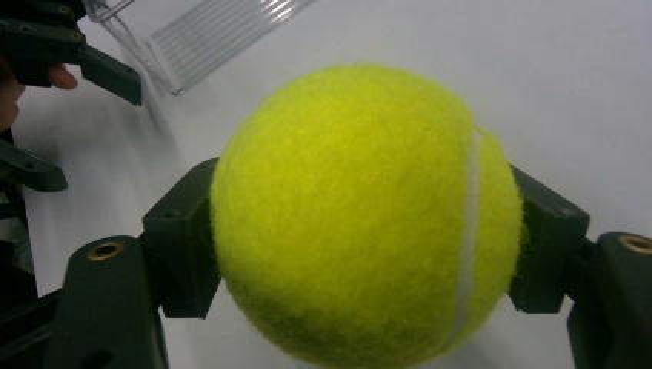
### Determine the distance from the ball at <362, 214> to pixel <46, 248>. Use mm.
approx. 272 millimeters

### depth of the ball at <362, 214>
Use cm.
approx. 5.8 centimeters

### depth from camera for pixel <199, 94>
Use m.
approx. 0.259 meters

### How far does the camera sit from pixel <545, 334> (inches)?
approx. 5.2 inches

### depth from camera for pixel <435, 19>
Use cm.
approx. 22.1 centimeters

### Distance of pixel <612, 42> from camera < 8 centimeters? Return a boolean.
false

